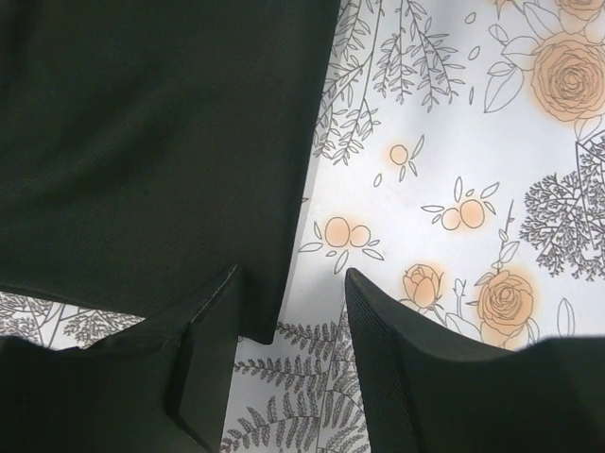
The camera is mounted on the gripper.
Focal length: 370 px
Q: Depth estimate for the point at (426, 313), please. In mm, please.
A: around 162 mm
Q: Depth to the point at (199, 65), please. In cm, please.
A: around 14.8 cm
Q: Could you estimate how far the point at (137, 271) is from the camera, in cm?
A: around 15.1 cm
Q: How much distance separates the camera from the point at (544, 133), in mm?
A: around 165 mm
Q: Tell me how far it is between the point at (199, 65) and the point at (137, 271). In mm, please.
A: around 87 mm
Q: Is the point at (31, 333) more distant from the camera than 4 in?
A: yes
